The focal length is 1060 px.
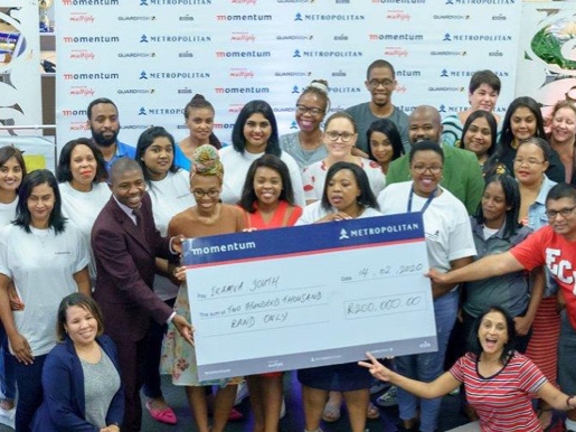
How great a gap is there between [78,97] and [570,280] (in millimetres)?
3815

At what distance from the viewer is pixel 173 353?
481 centimetres

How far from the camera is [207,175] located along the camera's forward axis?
4.70 meters

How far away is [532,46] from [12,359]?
166 inches

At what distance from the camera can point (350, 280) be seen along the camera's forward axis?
4629mm

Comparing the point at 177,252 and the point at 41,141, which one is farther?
the point at 41,141

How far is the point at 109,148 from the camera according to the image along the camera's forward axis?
568 cm

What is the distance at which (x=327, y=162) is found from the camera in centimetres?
538

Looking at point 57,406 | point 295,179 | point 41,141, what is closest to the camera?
point 57,406

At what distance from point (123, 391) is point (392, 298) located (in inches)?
49.9

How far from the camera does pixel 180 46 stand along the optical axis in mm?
7210

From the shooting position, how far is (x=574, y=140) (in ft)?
19.7

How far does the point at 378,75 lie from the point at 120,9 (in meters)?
2.01

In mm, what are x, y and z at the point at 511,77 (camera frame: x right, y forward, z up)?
(1533, 7281, 947)

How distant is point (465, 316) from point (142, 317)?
149 centimetres

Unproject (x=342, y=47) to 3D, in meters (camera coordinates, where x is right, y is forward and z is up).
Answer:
(0.37, 7.24, 1.15)

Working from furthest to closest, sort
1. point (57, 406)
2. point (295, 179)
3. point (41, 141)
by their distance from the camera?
point (41, 141) > point (295, 179) > point (57, 406)

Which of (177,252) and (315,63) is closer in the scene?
(177,252)

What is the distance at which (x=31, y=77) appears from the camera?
7.13m

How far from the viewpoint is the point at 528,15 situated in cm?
723

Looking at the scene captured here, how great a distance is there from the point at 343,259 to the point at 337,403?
110cm

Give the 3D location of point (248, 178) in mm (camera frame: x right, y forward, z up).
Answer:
(-181, 4889, 173)

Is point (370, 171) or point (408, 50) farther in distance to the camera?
point (408, 50)
